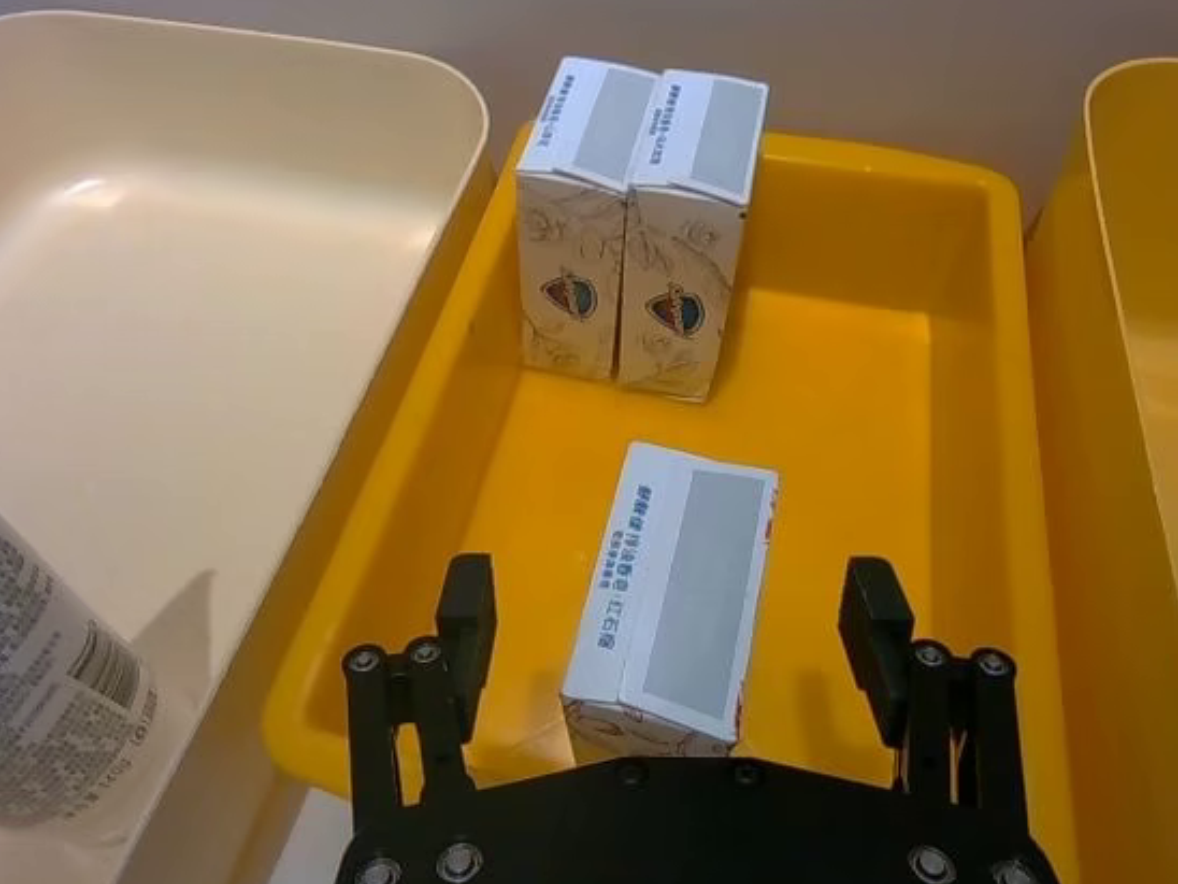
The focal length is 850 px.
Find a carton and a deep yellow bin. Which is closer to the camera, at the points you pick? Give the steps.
Carton: at (697, 145), depth ~ 25.5 cm
Deep yellow bin: at (875, 368), depth ~ 33.6 cm
Compare the depths: 25.5 < 33.6
Answer: carton
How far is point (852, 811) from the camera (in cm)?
11.7
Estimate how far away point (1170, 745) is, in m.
0.15
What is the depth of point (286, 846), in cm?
24.1
